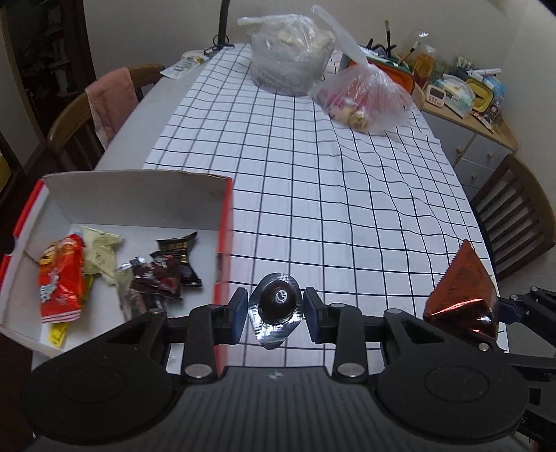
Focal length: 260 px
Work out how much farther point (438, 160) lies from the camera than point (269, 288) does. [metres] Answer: 0.389
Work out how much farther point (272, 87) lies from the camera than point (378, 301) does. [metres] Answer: 0.257
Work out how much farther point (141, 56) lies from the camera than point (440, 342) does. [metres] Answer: 0.704
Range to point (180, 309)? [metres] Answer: 0.290
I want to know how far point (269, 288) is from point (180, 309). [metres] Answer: 0.190
